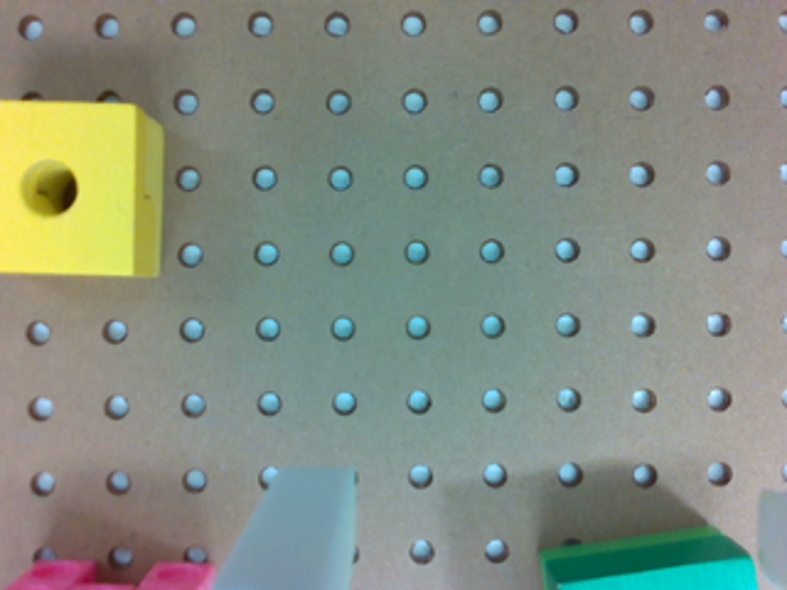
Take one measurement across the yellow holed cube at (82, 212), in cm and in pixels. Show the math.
Actual size ≈ 5.0 cm
Endpoints: (82, 104), (82, 274)
Size in pixels = 274 - 104 = 170 px
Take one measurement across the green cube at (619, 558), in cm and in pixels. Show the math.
Actual size ≈ 6.2 cm
Endpoints: (542, 558), (748, 558)
Size in pixels = 748 - 542 = 206 px
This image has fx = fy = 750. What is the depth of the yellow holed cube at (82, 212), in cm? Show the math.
Distance from the camera = focal length × actual size / size in pixels = 750 × 5.0 / 170 = 22.1 cm
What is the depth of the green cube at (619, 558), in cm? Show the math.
Distance from the camera = focal length × actual size / size in pixels = 750 × 6.2 / 206 = 22.6 cm
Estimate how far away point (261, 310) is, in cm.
25.5
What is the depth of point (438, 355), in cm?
25.5
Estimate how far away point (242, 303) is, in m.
0.26
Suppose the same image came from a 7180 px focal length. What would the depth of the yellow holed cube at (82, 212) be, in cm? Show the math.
Distance from the camera = focal length × actual size / size in pixels = 7180 × 5.0 / 170 = 211.2 cm
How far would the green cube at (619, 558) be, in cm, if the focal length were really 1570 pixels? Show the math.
Distance from the camera = focal length × actual size / size in pixels = 1570 × 6.2 / 206 = 47.3 cm
